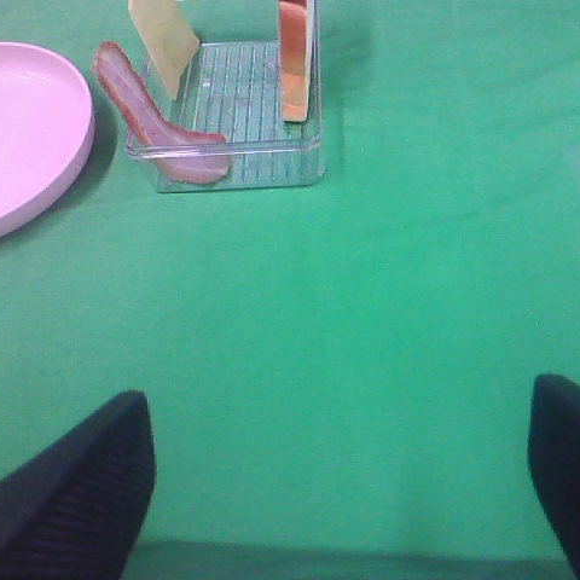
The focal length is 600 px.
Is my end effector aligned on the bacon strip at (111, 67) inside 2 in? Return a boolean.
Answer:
false
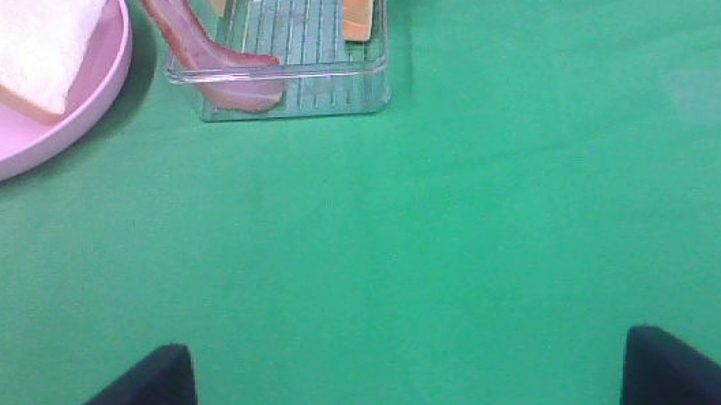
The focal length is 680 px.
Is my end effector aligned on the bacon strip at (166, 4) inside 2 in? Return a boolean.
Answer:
false
